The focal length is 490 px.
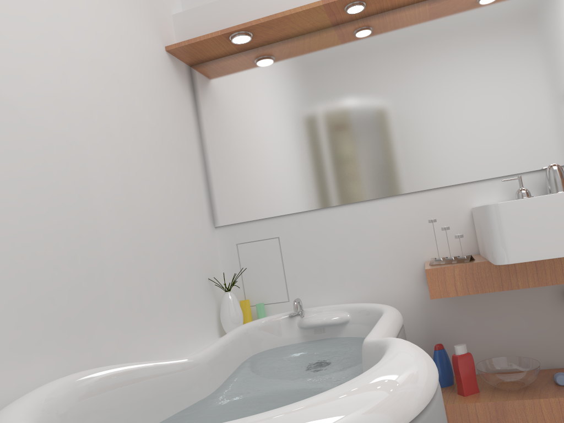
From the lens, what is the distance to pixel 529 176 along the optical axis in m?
2.19

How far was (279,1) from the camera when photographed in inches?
93.8

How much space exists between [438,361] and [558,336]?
1.77 ft

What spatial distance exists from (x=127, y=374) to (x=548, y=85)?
207 cm

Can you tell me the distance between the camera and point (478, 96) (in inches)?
88.4

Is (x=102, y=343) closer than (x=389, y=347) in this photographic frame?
No

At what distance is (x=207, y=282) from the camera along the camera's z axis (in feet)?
7.92

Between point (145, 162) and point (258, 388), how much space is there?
1018mm

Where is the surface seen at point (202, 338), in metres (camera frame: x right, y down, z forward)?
(-0.37, 0.59, 2.26)

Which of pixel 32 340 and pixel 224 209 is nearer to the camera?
pixel 32 340

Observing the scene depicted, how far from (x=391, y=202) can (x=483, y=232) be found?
52 cm

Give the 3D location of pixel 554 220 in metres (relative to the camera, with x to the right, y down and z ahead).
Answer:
(0.93, 0.03, 1.67)

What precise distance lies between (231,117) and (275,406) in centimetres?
159

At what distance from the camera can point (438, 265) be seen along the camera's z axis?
6.70 ft

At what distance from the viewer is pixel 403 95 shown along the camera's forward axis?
2339 mm

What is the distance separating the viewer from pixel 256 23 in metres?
2.27

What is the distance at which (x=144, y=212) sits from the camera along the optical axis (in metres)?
1.97

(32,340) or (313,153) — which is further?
(313,153)

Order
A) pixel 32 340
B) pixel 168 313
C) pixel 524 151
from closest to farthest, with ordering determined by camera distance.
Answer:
pixel 32 340 < pixel 168 313 < pixel 524 151

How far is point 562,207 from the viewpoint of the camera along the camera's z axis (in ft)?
5.45

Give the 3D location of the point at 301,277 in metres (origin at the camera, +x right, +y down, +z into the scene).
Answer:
(0.10, 0.34, 2.48)

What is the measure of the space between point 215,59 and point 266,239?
100 cm

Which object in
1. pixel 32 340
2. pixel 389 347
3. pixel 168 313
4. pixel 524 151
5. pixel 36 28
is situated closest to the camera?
pixel 389 347
